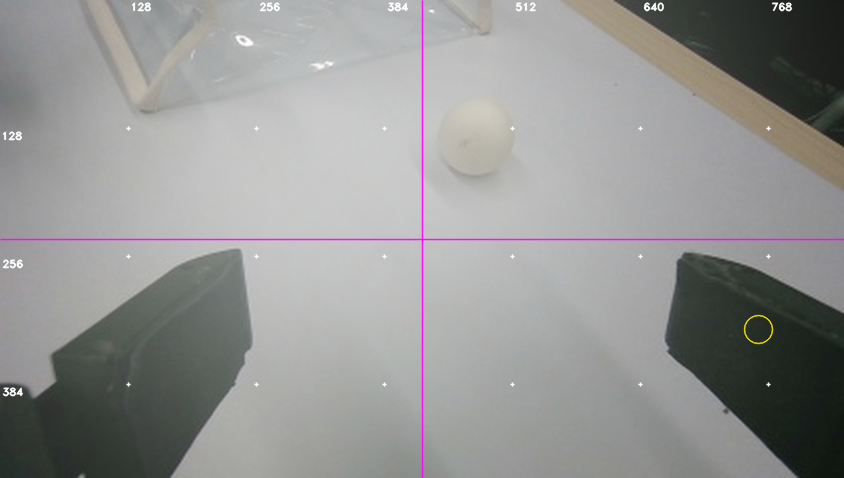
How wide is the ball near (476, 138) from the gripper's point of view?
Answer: Around 3.8 cm.
